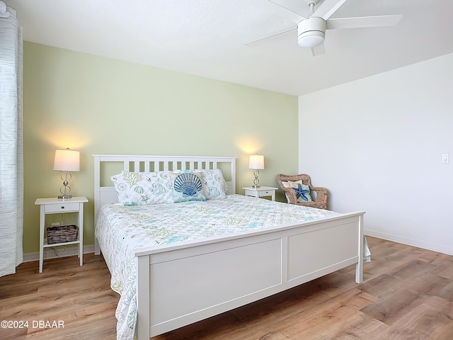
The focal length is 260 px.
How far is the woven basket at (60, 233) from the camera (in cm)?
268.9
